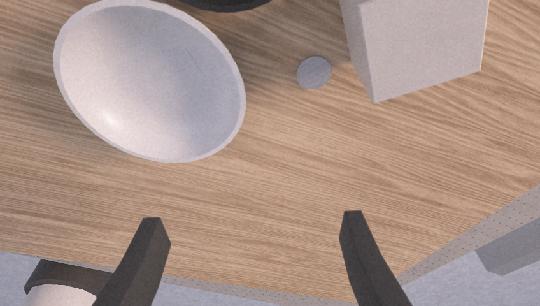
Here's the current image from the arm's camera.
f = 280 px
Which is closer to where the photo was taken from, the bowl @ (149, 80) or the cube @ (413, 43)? The cube
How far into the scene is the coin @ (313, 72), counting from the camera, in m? 0.172 metres
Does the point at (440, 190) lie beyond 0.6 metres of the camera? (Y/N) N
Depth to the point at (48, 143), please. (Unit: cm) 20.9 centimetres
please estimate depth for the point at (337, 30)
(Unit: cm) 15.7 centimetres
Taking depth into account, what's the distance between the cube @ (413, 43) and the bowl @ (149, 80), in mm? 143 millimetres
